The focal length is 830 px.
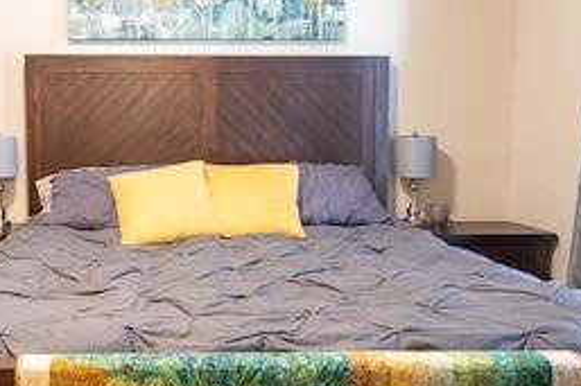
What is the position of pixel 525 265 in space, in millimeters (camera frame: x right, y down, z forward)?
(1091, 352, 4265)

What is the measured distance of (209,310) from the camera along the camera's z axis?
2.08 m

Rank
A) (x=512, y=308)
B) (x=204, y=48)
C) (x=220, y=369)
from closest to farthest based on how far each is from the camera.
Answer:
(x=220, y=369), (x=512, y=308), (x=204, y=48)

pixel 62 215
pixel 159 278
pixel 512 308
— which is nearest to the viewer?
pixel 512 308

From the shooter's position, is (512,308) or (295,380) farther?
(512,308)

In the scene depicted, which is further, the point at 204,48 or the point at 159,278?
the point at 204,48

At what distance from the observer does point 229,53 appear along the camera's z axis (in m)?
4.31

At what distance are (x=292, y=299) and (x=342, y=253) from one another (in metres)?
0.81

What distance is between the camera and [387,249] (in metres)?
3.22

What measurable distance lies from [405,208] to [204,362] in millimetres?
3076

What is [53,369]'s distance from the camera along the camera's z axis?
5.15ft

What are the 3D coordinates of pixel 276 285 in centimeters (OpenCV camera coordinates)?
(-5, 28, 249)

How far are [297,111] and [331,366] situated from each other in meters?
2.71

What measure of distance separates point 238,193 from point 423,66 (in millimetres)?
1446

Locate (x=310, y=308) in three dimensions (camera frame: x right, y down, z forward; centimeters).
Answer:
(5, 30, 217)

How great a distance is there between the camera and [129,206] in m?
3.45

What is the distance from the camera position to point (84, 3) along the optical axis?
13.5 feet

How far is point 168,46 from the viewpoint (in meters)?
4.24

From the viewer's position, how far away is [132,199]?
347cm

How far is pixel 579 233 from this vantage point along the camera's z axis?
12.7 ft

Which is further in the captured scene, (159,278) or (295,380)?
(159,278)

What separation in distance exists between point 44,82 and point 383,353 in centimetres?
283

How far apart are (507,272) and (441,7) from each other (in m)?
2.24
